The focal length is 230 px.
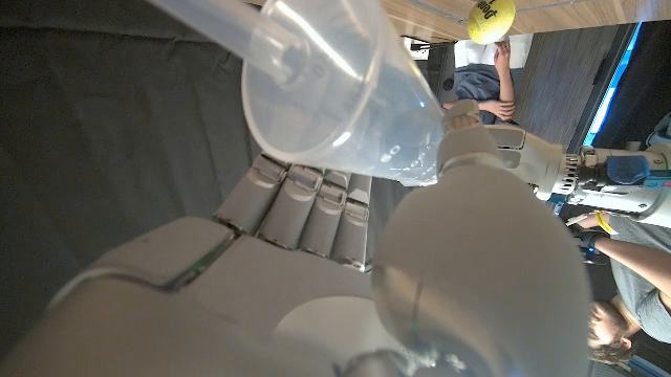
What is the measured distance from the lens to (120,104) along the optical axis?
434 mm

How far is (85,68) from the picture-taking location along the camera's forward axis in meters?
0.40

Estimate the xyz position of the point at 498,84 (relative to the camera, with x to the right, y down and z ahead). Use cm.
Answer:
(96.4, -63.2, 141.5)

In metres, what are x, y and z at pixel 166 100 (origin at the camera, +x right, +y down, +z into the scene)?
(-0.350, -0.180, 0.470)

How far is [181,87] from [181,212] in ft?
0.85

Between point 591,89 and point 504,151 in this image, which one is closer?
point 504,151

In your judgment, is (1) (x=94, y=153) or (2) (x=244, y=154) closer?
(1) (x=94, y=153)

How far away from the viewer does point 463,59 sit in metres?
1.47

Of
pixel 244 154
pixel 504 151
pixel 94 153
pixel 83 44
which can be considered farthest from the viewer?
pixel 244 154

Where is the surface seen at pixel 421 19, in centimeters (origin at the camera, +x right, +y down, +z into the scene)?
(19.1, -38.2, 54.2)

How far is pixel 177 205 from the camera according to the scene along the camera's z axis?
0.55m

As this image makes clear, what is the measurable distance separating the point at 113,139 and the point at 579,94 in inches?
86.19

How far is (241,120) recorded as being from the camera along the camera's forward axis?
1.855 feet

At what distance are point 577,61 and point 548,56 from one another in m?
0.15

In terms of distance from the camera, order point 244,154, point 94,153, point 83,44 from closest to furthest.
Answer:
point 83,44, point 94,153, point 244,154

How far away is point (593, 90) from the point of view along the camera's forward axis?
53.87 inches

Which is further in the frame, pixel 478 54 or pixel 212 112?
pixel 478 54

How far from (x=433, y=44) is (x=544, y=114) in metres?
1.24

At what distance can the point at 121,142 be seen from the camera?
17.87 inches

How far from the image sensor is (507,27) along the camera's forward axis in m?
0.38

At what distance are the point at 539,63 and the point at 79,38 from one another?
2.04 meters

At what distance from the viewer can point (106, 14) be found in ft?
1.27

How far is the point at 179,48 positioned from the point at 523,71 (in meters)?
1.85
